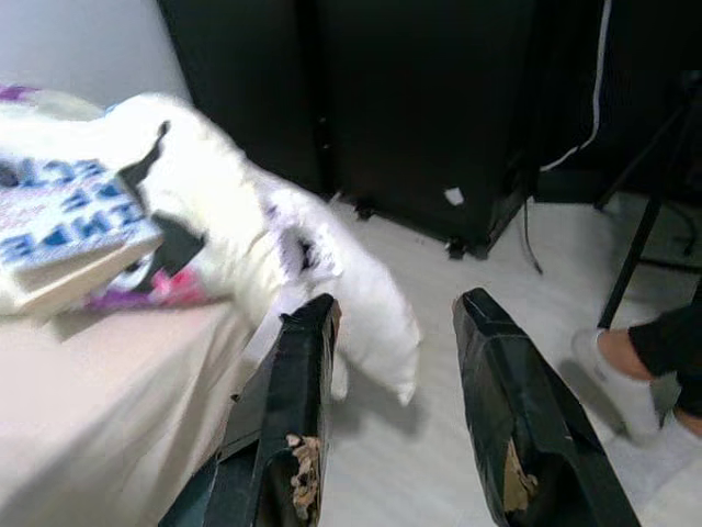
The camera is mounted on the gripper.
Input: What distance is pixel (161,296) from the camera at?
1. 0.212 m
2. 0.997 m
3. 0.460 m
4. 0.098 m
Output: 3. 0.460 m
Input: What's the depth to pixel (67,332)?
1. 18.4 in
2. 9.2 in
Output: 1. 18.4 in
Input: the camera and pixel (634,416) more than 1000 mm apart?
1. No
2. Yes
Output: 1. No
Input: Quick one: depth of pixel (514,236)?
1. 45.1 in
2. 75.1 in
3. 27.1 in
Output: 1. 45.1 in
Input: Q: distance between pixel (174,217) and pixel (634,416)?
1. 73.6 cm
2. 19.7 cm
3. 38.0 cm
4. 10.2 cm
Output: 1. 73.6 cm
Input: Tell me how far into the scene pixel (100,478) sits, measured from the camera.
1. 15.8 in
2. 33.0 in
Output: 1. 15.8 in
